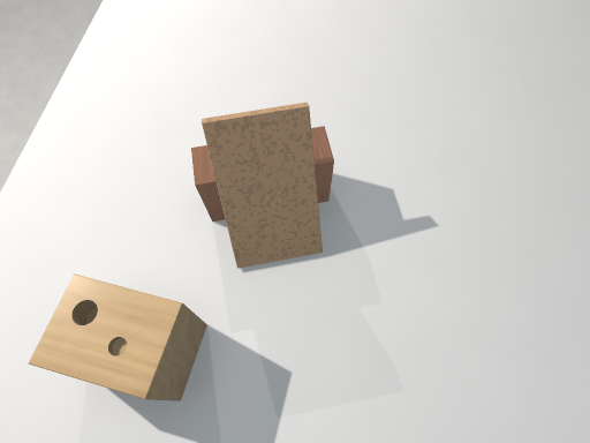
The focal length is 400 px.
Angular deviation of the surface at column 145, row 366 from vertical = 90°
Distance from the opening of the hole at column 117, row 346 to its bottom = 0.6 cm
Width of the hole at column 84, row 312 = 1.7 cm
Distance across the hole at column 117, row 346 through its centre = 1.2 cm
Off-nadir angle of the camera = 25°
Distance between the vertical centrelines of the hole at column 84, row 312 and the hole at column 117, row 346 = 3.3 cm
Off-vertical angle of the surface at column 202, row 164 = 90°
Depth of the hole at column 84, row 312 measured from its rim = 2.0 cm
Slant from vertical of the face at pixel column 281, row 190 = 33°
